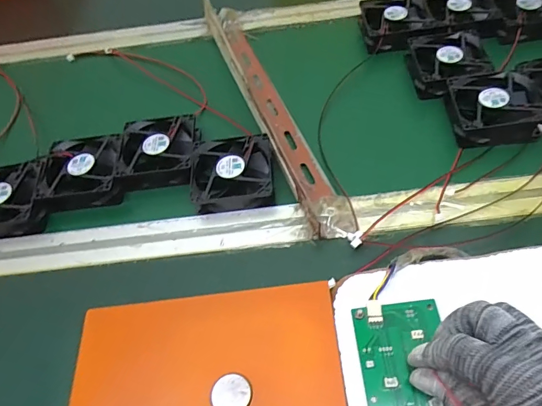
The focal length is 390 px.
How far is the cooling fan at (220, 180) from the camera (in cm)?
40.1
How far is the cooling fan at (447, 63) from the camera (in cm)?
45.8
